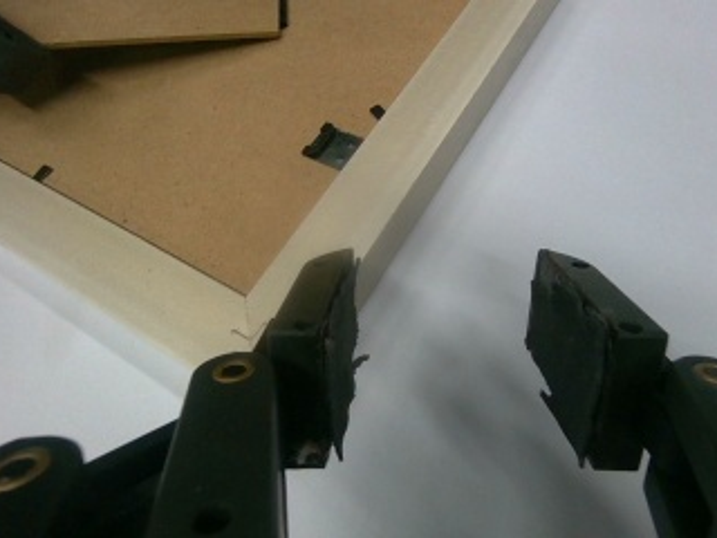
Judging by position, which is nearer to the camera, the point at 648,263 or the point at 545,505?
the point at 545,505

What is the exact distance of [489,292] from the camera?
141 millimetres

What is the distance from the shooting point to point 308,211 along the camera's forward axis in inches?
5.91

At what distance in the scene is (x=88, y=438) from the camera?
5.65 inches

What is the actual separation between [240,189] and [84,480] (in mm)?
115

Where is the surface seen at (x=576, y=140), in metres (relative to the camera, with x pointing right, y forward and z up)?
(0.075, 0.161, 0.044)

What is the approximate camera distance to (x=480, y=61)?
0.533ft

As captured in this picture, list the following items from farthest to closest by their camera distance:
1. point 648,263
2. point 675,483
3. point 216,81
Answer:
point 216,81 → point 648,263 → point 675,483

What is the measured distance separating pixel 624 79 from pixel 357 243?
125 mm

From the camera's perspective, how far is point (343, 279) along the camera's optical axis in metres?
0.089

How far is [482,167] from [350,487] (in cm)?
10.8

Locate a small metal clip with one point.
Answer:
[328, 142]

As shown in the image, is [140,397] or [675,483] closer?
[675,483]

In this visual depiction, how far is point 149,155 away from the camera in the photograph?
174 mm

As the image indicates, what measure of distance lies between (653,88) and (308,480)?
0.172 meters

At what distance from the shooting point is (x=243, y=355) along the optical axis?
0.073 meters

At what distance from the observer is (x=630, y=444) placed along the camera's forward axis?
0.072 m

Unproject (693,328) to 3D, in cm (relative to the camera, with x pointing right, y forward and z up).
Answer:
(9.1, 12.5, -1.6)
